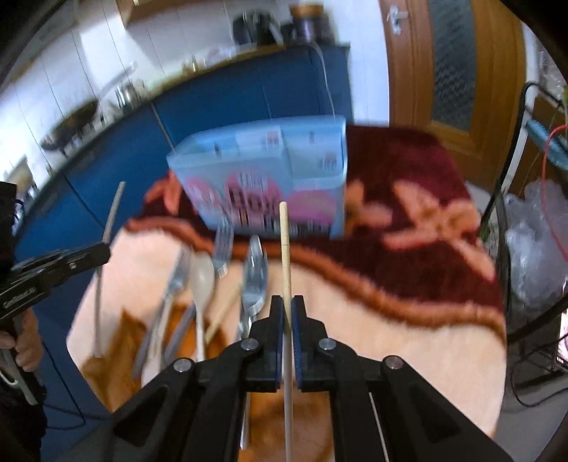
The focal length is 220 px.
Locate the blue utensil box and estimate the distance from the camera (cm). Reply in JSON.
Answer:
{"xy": [263, 178], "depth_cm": 19.7}

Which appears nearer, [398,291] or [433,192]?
[398,291]

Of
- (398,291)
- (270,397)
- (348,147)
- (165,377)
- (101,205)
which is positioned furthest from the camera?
(101,205)

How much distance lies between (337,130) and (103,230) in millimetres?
820

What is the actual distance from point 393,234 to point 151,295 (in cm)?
28.4

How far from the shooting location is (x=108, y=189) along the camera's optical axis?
0.551 m

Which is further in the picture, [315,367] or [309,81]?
[309,81]

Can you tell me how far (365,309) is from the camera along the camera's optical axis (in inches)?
6.61

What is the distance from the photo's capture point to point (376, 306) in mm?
167

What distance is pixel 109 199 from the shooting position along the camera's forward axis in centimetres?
57.0

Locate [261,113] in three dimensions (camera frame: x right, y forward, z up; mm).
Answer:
(-106, 856, 605)

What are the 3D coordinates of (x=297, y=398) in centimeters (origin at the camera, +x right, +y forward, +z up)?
(1.0, 13.4, -11.3)

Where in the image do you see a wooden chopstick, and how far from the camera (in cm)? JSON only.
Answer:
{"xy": [285, 245], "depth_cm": 13.9}

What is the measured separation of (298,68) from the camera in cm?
83.6

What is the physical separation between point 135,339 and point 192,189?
19.2cm

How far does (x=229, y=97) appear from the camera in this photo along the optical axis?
71.0cm

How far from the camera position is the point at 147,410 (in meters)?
0.043

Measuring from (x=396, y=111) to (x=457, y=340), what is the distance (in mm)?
1386

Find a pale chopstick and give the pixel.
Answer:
(113, 217)

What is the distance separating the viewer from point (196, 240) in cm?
26.5

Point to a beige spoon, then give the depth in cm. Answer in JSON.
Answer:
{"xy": [202, 281], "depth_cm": 22.2}
